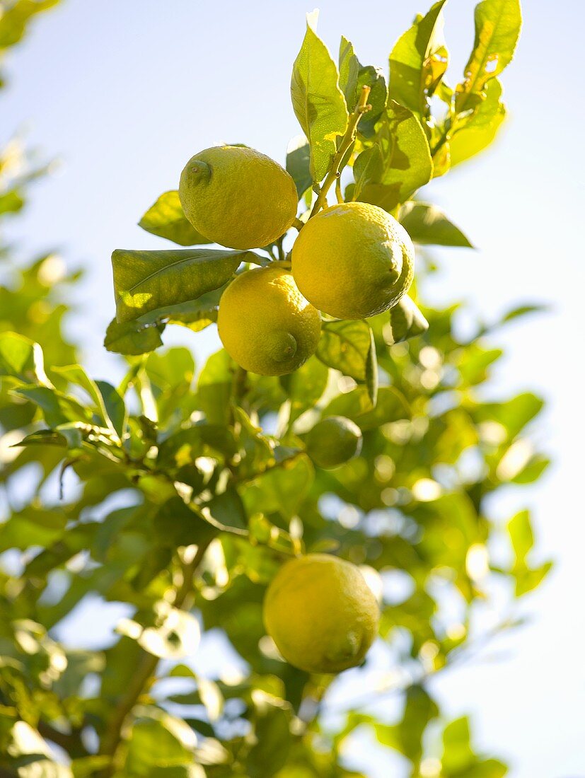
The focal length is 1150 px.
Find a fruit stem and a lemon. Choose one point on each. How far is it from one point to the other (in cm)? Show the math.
Fruit stem: pixel (343, 150), depth ≈ 64.3 cm
Lemon: pixel (353, 259), depth ≈ 60.2 cm
Offset in the image plane ≈ 6.6 cm
Depth offset = 64.3 − 60.2 = 4.1 cm
Distance = √(offset in the image plane² + depth offset²) = √(6.6² + 4.1²) = 7.8 cm
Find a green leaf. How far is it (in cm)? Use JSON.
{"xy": [318, 100], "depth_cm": 63.7}
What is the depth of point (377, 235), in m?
0.61
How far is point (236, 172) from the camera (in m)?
0.62
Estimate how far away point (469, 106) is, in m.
0.75
